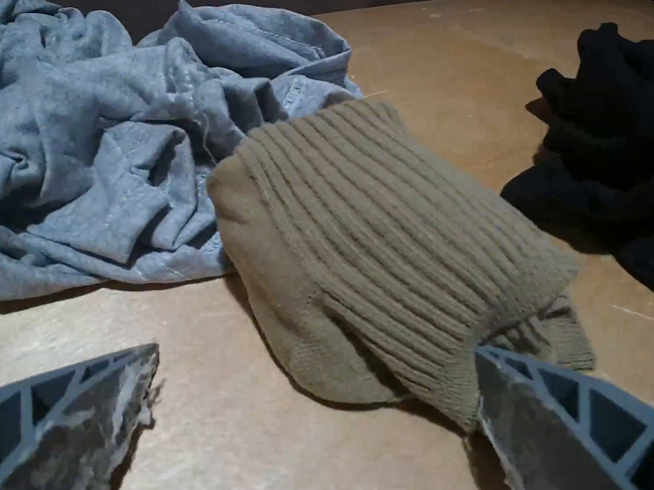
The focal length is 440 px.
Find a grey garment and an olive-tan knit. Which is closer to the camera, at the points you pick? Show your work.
Grey garment: at (53, 150), depth ≈ 12.7 cm
Olive-tan knit: at (381, 265), depth ≈ 10.6 cm
Compare the depths: 10.6 < 12.7
Closer: olive-tan knit
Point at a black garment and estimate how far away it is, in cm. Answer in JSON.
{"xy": [638, 172], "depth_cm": 14.7}
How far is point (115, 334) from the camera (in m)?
0.124
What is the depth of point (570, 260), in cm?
11.0
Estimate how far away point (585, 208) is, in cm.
15.5
